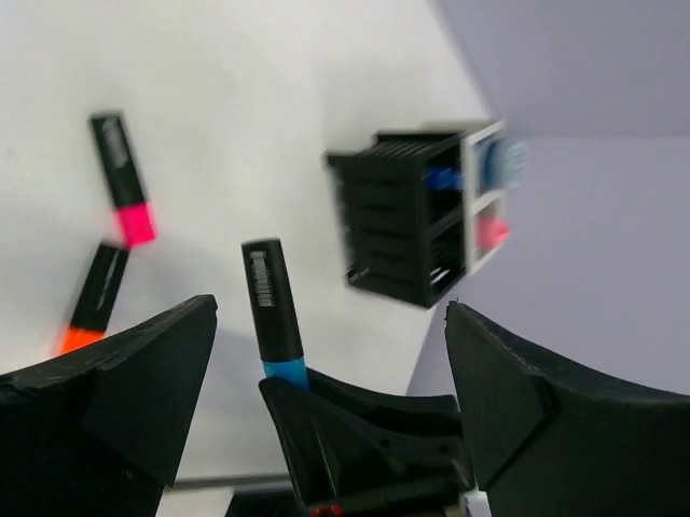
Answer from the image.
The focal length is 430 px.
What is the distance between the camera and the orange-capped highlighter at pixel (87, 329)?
Around 33.0cm.

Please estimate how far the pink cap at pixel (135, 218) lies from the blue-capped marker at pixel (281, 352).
Around 18.3cm.

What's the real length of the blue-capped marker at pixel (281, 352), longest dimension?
Around 8.6cm.

